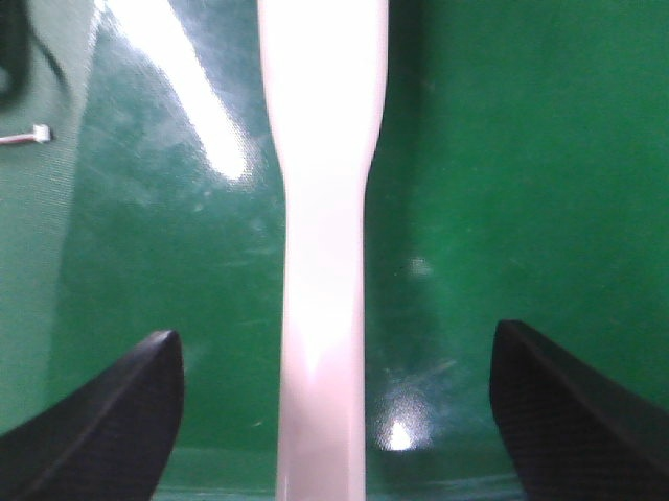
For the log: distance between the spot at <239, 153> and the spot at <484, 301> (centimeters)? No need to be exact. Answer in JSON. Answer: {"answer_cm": 12}
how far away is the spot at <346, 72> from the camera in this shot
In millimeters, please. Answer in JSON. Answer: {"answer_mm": 152}
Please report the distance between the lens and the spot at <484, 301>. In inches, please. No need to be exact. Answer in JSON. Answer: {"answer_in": 9}
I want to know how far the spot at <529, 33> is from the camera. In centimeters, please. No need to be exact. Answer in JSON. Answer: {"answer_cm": 20}
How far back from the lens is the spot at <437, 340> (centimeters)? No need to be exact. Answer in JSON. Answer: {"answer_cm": 22}
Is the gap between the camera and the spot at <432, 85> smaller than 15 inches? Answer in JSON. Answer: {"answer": true}
